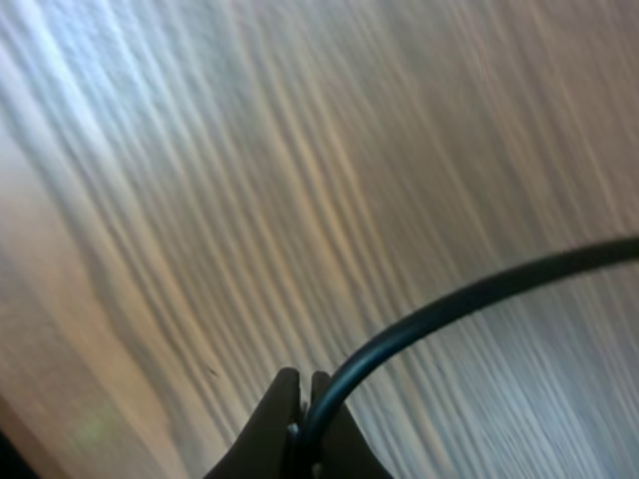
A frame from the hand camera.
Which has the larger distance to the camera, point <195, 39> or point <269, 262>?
point <269, 262>

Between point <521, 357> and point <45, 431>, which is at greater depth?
point <45, 431>

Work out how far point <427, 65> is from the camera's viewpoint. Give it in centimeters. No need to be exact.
13

